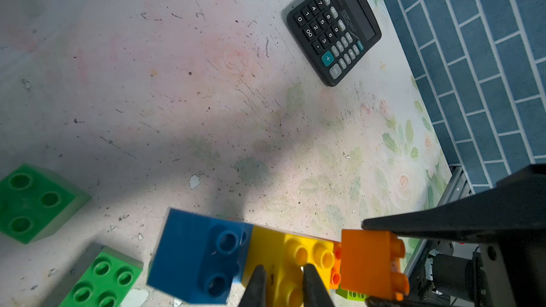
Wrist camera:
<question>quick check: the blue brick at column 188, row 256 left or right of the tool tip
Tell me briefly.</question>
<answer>Left.</answer>
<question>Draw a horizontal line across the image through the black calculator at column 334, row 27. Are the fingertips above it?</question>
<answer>No.</answer>
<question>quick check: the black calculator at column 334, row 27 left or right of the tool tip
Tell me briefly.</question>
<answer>Right.</answer>
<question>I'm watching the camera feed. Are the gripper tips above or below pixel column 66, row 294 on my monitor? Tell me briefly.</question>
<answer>The gripper tips appear above pixel column 66, row 294 in the picture.</answer>
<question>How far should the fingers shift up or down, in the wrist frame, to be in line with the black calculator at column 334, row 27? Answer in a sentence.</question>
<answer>Shift 10 centimetres up to line up.</answer>
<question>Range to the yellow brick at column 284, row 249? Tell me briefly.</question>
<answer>Approximately 9 centimetres.</answer>
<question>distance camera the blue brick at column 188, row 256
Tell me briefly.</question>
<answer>Roughly 9 centimetres.</answer>
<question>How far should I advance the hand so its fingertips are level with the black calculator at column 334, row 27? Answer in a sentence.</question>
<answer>I'd say 31 centimetres.</answer>
